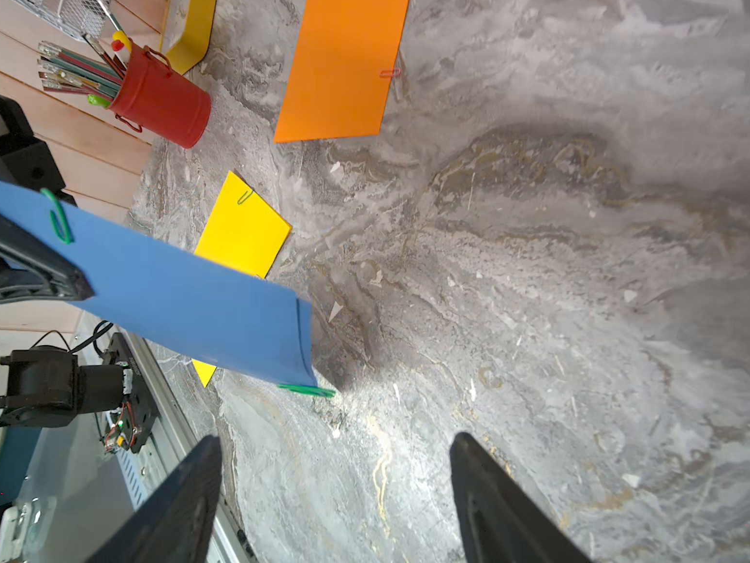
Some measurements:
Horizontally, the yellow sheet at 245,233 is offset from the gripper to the left.
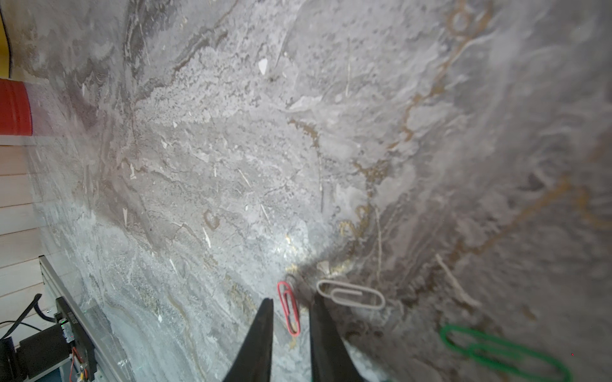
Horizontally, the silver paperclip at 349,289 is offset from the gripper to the right.
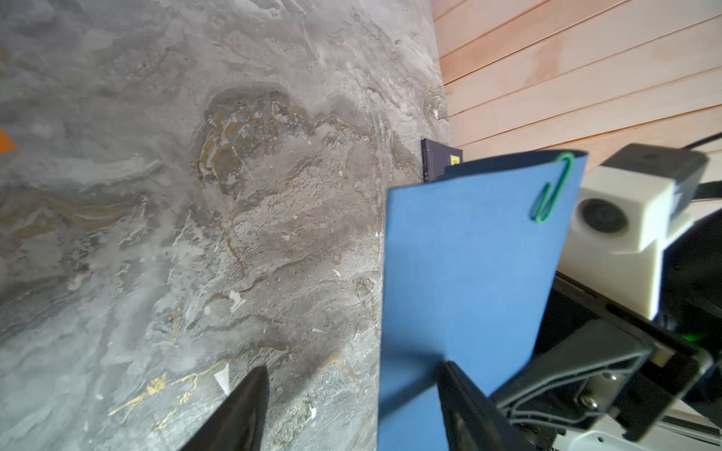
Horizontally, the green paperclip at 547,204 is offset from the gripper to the right.
